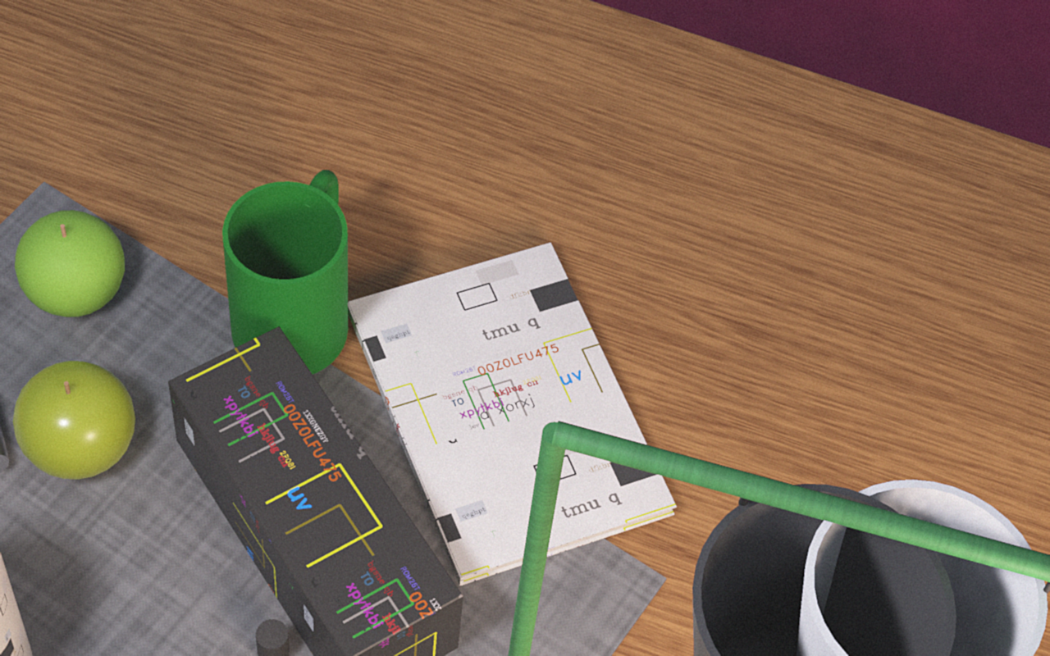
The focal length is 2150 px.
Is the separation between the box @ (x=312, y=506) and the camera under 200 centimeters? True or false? True
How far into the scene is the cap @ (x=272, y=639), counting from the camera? 117 centimeters
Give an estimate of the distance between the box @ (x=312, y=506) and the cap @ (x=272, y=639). 8 centimeters
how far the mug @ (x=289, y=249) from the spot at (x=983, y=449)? 43 centimeters
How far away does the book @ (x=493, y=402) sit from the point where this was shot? 127 centimeters
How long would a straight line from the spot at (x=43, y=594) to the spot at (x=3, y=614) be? 12 centimeters
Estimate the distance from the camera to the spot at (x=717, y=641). 82 centimeters
